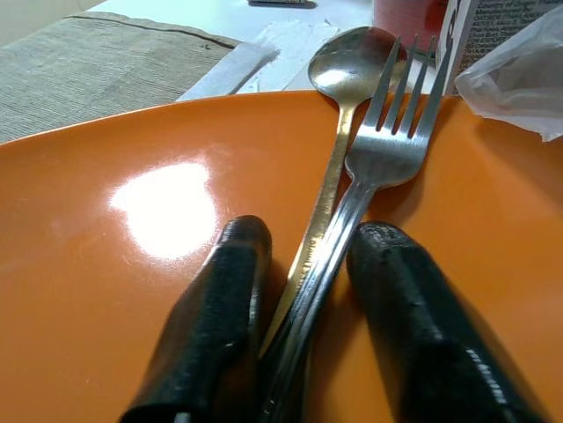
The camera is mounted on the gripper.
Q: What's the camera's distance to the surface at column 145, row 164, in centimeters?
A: 13.1 cm.
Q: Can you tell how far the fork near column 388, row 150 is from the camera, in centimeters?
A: 12.4 cm.
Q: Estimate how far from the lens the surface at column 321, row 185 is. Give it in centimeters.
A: 11.7 cm.
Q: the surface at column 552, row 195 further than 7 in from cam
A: No.
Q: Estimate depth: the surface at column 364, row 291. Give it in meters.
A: 0.088 m.
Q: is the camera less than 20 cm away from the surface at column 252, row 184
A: Yes.
